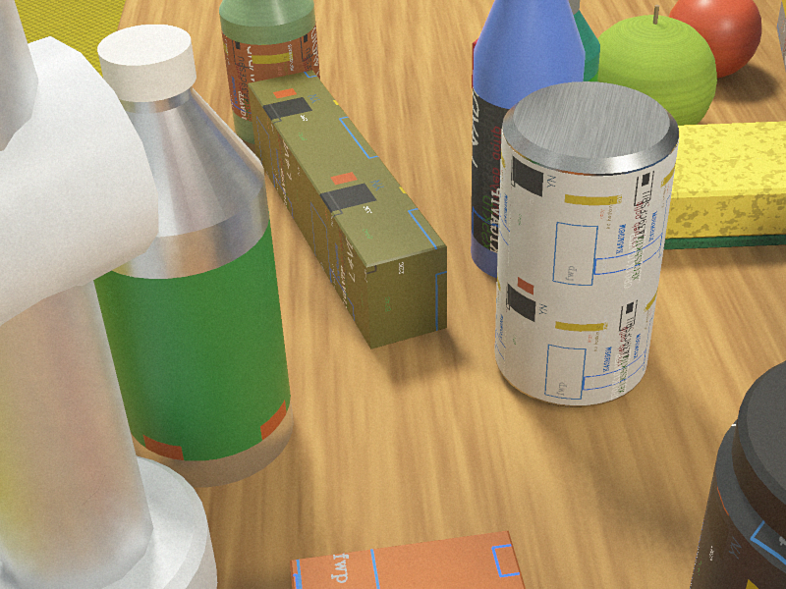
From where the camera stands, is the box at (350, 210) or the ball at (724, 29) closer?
the box
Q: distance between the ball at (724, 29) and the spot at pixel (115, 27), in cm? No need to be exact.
240 centimetres
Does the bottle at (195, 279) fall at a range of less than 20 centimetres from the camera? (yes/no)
no
